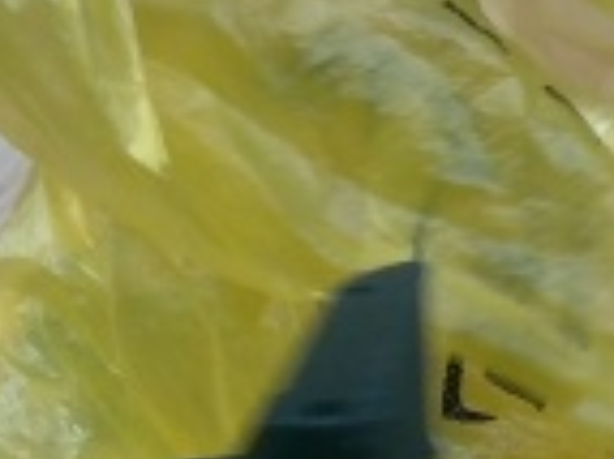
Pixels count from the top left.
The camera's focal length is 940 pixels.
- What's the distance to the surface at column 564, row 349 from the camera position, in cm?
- about 10.9 centimeters
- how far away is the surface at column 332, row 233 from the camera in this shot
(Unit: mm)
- about 126 millimeters
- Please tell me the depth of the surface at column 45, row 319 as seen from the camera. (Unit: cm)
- about 13.4 centimeters
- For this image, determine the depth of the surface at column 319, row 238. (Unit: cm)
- about 12.6 centimeters
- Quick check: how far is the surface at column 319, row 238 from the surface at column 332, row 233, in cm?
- about 0.2 centimeters
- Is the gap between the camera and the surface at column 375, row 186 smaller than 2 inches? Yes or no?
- no
